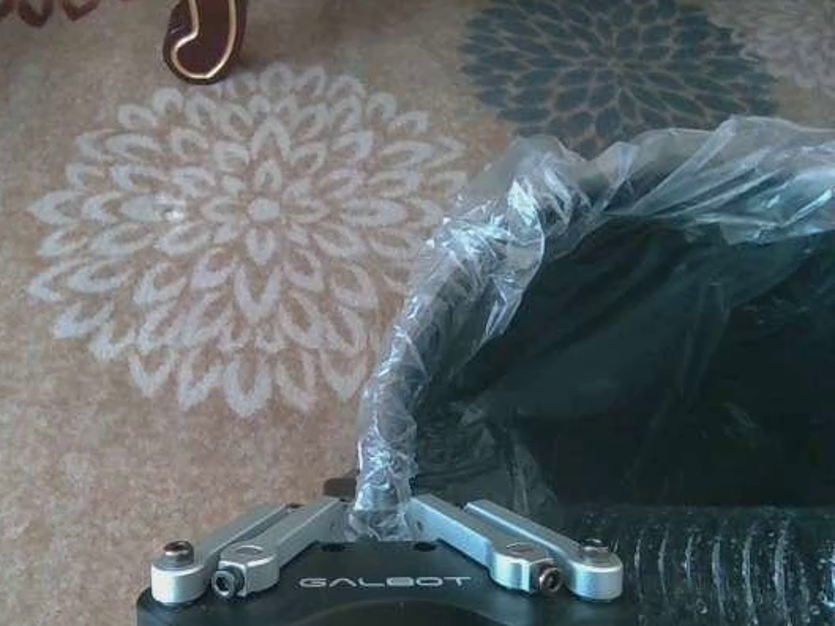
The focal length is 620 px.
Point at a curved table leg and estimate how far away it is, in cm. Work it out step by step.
Position in the image: (207, 22)
Edges: (171, 15), (245, 25)
Size in the image = √((245 - 171)² + (25 - 15)²) = 75 px
Physical size ≈ 8.1 cm
Distance from the camera = focal length × physical size / size in the image = 620 × 8.1 / 75 = 67.0 cm
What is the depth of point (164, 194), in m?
0.625
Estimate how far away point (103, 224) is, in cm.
60.4
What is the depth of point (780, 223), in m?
0.182
